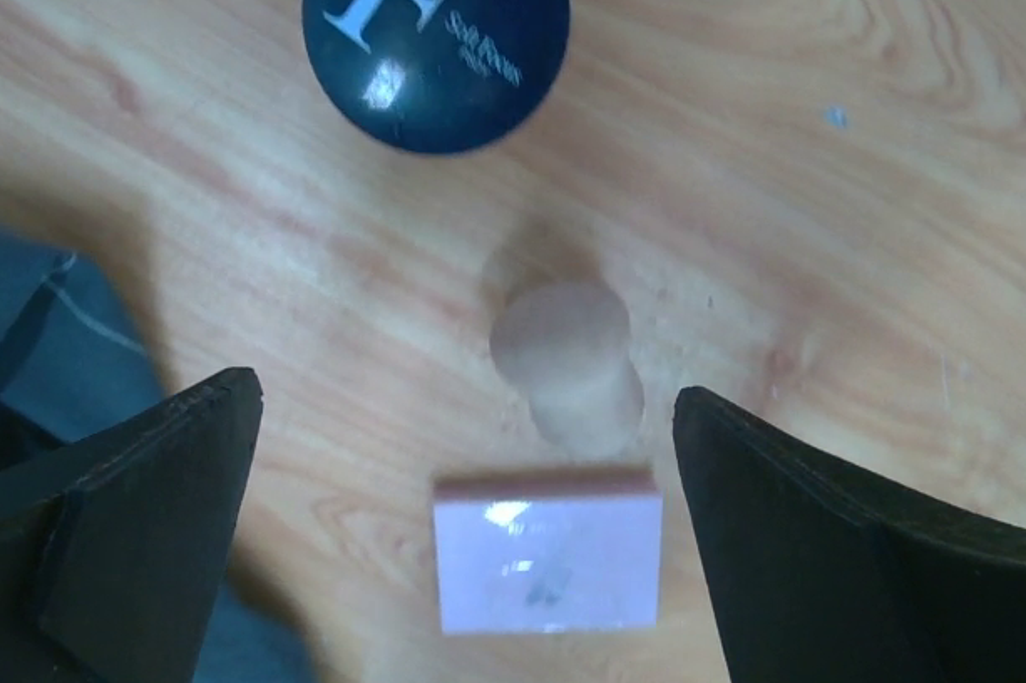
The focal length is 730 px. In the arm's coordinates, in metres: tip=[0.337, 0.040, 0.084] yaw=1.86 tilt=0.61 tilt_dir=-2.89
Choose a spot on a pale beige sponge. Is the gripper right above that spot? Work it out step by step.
Pale beige sponge: at (561, 333)
Spot straight below the gripper: (463, 305)
Offset right in the picture ≈ 0.026 m
Offset up in the picture ≈ 0.002 m
Picture right, in the arm's axes = (cos(yaw), sin(yaw)) = (cos(1.86), sin(1.86)) = (-0.285, 0.958)
Picture up, in the arm's axes = (-sin(yaw), cos(yaw)) = (-0.958, -0.285)
Move = offset right × picture right + offset up × picture up = 0.026 × (-0.285, 0.958) + 0.002 × (-0.958, -0.285) = (-0.009, 0.024) m
Target = tip + move = (0.337, 0.040) + (-0.009, 0.024) = (0.328, 0.064) m
Length of the move = √((-0.009)² + 0.024²) = 0.026 m
Lined up (within 0.02 m)? 0.026 ≥ 0.02, so no
